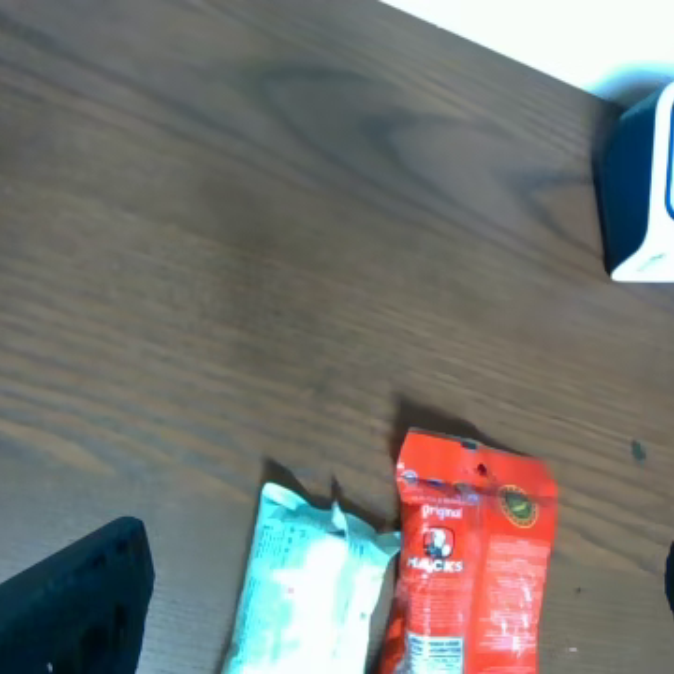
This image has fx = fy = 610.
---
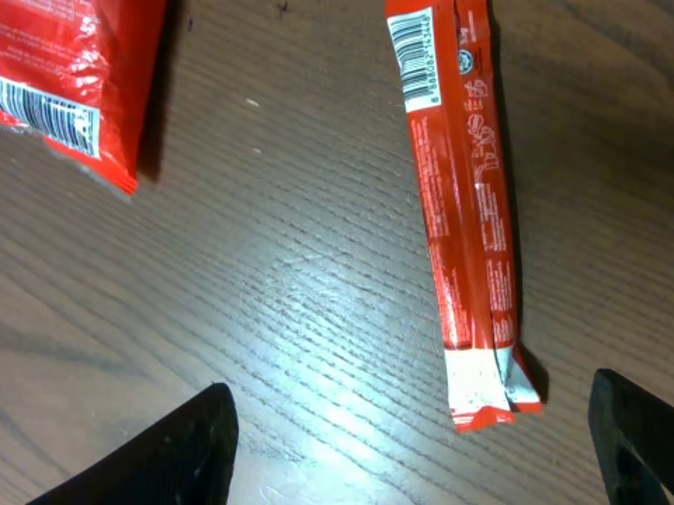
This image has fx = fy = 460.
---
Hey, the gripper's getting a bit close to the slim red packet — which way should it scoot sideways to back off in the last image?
left

